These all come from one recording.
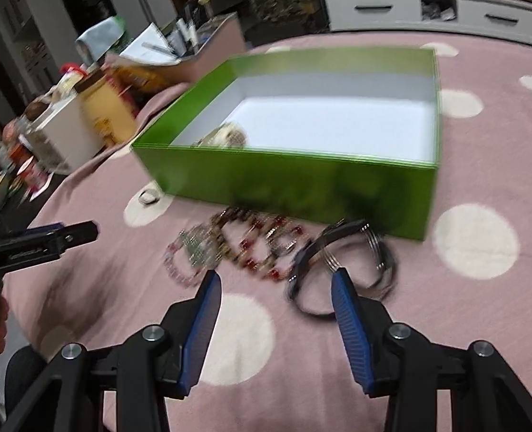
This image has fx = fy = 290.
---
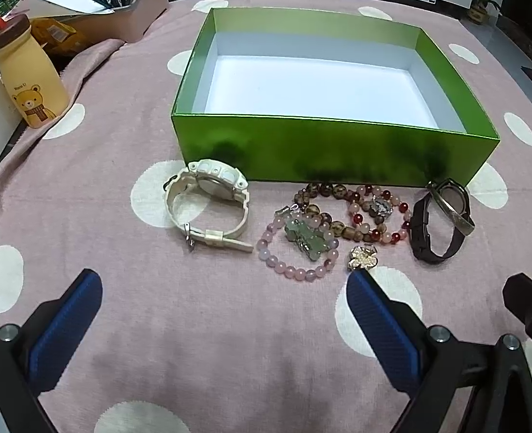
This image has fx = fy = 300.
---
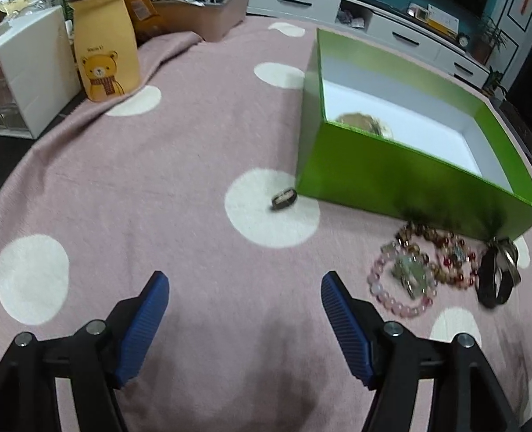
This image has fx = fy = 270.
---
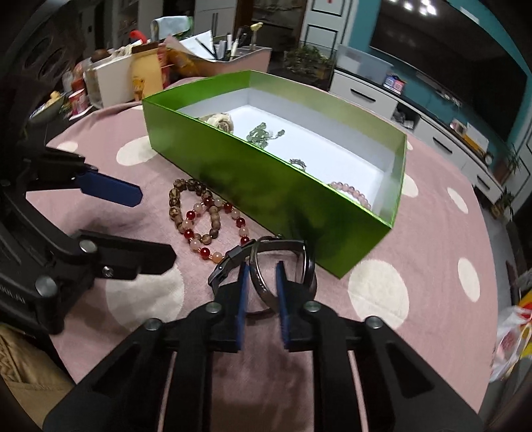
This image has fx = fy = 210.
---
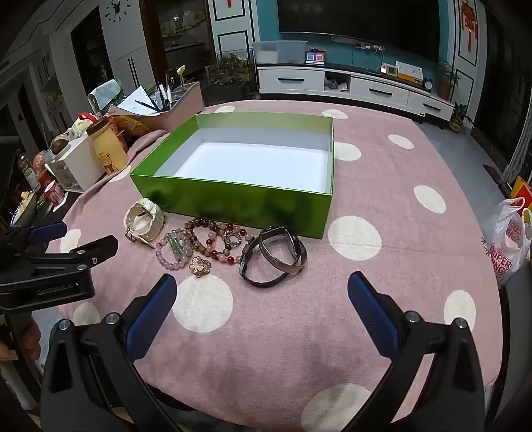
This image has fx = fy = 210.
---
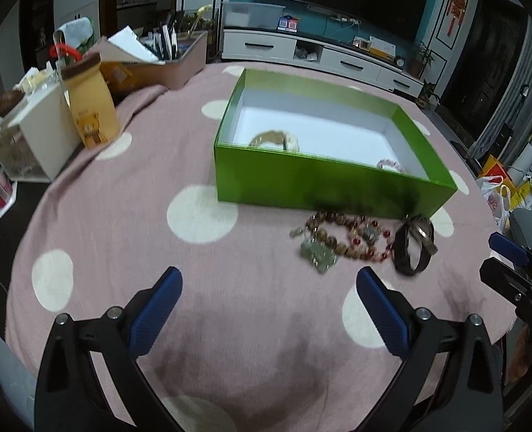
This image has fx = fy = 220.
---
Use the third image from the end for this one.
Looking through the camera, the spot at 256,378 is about one hundred three millimetres away.
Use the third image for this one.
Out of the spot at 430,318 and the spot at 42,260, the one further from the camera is the spot at 430,318.
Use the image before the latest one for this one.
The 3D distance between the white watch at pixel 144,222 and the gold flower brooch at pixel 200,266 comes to one hundred forty-one millimetres.
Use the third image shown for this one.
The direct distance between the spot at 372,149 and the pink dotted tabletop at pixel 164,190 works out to one hundred forty-eight millimetres.
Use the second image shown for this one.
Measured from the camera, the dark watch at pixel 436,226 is two hundred thirty-seven millimetres away.
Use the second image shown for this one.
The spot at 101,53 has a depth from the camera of three hundred thirty-two millimetres.
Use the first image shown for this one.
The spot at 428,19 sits one thousand two hundred seventy-three millimetres from the camera.
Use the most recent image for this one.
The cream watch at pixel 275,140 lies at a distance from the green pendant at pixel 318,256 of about one hundred fifty millimetres.
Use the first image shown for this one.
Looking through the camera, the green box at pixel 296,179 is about one hundred ninety-eight millimetres away.
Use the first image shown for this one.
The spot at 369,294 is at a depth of one hundred sixty-seven millimetres.
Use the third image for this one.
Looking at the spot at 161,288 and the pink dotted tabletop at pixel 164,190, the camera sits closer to the spot at 161,288.
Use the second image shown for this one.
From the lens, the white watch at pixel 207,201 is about two hundred forty millimetres away.
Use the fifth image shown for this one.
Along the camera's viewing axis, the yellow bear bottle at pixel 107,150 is three hundred fifty-four millimetres out.
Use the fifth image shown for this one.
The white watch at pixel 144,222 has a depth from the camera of two hundred eighty-five millimetres.
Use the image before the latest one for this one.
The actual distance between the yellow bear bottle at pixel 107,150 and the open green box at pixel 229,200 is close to three hundred seventy-three millimetres.
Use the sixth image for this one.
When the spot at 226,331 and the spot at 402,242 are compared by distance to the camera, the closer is the spot at 226,331.
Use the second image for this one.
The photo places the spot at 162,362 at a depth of one hundred seventy-six millimetres.
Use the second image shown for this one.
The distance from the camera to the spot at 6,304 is one hundred seventy-seven millimetres.
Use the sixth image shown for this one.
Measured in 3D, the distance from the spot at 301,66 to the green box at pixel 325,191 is one thousand eight hundred fifty-three millimetres.
